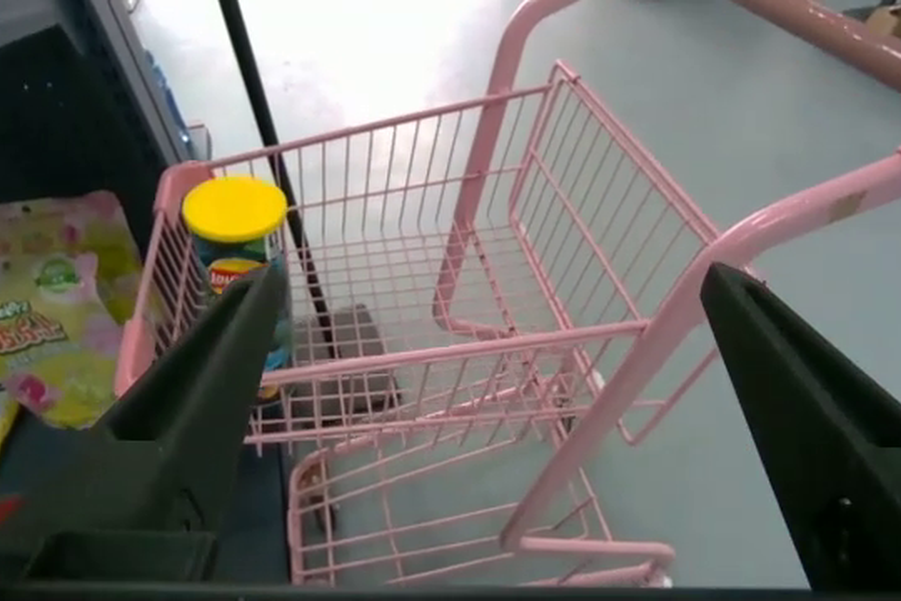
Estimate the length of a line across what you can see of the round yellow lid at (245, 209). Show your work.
True span ≈ 6.8 cm
Endpoints: (182, 209), (286, 209)
Span in the image = 286 - 182 = 104 px
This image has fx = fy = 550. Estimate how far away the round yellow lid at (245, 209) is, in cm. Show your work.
Depth = focal length * true span / span in the image = 550 * 6.8 / 104 = 36.0 cm
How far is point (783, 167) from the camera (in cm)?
179.8
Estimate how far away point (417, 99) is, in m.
2.12
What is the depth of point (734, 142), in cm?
188.9
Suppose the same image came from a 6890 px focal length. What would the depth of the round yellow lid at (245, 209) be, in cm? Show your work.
Depth = focal length * true span / span in the image = 6890 * 6.8 / 104 = 450.5 cm
